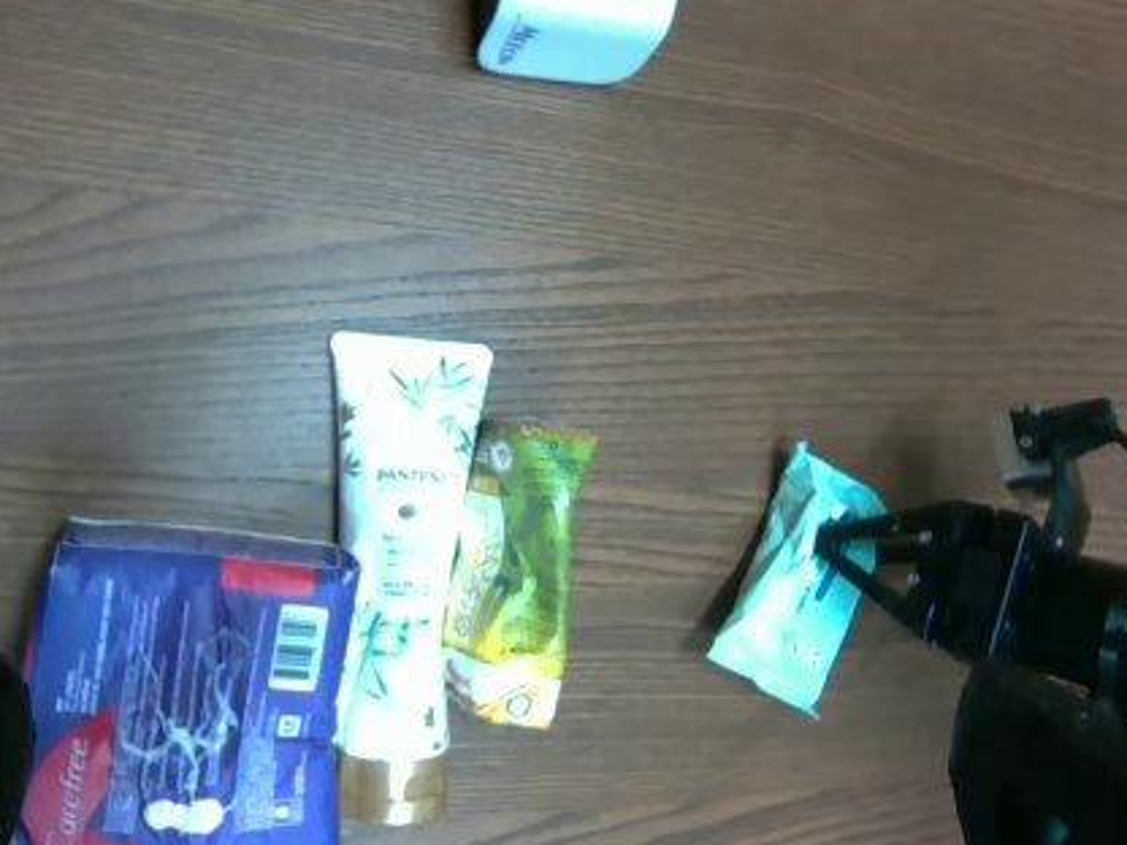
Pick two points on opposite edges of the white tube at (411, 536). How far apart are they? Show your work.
Actual size ≈ 21.3 cm
Opposite edges: (411, 339), (411, 821)
Apparent size = 821 − 339 = 482 px
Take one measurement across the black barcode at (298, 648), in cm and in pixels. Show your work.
Actual size ≈ 3.3 cm
Opposite edges: (292, 689), (306, 607)
Apparent size = √((306 − 292)² + (689 − 607)²) = 83 px
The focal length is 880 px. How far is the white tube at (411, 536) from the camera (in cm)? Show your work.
Distance = focal length × actual size / apparent size = 880 × 21.3 / 482 = 38.9 cm
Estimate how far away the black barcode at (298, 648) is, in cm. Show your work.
Distance = focal length × actual size / apparent size = 880 × 3.3 / 83 = 35.0 cm
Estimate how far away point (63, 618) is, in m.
0.326
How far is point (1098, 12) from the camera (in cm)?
59.5
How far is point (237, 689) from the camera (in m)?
0.339
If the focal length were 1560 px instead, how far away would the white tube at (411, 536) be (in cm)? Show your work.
Distance = focal length × actual size / apparent size = 1560 × 21.3 / 482 = 68.9 cm
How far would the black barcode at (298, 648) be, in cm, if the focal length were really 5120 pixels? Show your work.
Distance = focal length × actual size / apparent size = 5120 × 3.3 / 83 = 203.6 cm
